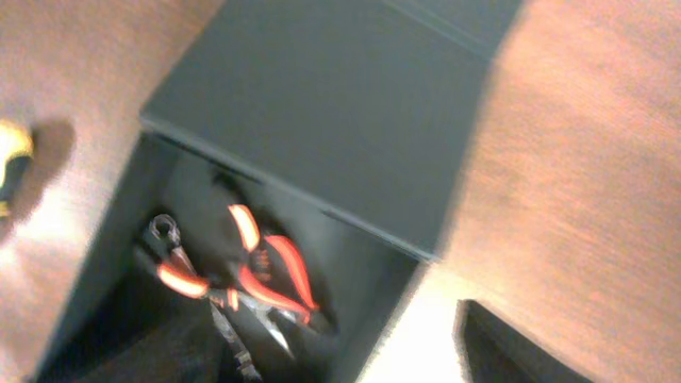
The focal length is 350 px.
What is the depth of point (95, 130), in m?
0.280
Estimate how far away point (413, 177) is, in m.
0.239
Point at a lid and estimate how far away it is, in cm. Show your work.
Location: (320, 90)
Edge pixels: (197, 42), (469, 133)
Apparent size = sqrt((469 - 197)^2 + (133 - 42)^2) = 287 px
Physical size: about 20.5 cm
Depth = focal length * physical size / apparent size = 350 * 20.5 / 287 = 25.0 cm
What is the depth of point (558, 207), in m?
0.313
